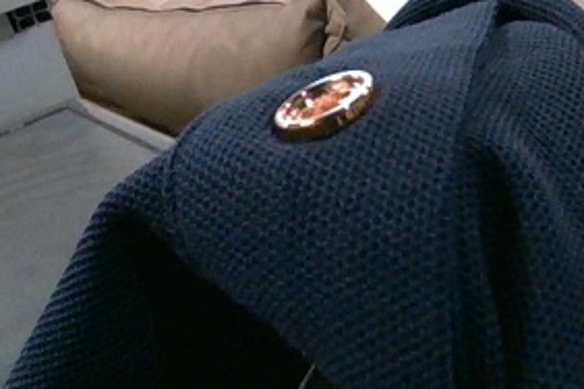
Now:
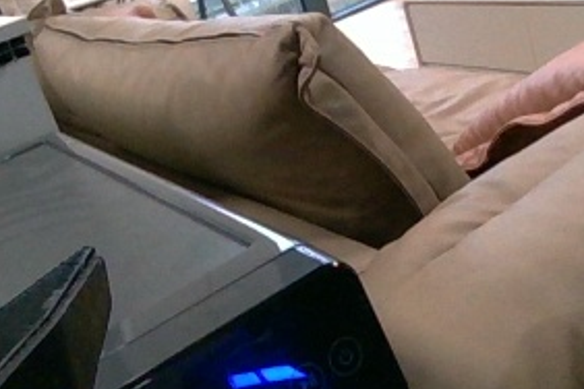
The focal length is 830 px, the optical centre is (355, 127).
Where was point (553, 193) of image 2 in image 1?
out of view
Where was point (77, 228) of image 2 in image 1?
[102, 191]
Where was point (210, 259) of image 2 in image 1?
hidden
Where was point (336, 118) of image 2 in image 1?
hidden
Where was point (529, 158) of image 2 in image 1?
hidden
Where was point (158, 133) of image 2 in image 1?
[178, 102]
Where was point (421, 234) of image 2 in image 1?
hidden
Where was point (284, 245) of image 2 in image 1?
hidden
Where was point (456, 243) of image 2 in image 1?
hidden
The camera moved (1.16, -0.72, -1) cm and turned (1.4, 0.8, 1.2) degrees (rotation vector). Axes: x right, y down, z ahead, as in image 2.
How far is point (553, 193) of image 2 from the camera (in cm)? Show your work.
In image 1: out of view, so can't triangulate
Depth: about 60.1 cm
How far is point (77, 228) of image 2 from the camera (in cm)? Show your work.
In image 1: (102, 191)
Lens distortion: small
Without the rotation = (102, 191) rotated by (-1.4, -0.8, -1.2) degrees = (90, 217)
Parallax in x = 90 - 77 = 13 px
Pixels from centre = 90 - 355 = -265 px
Depth = (focal length * move right - pixels from centre * move ahead) / parallax = (830 * 1.16 - (-265) * (-1)) / 13 = (962.8 - 265) / 13 = 697.8 / 13 = 53.7 cm
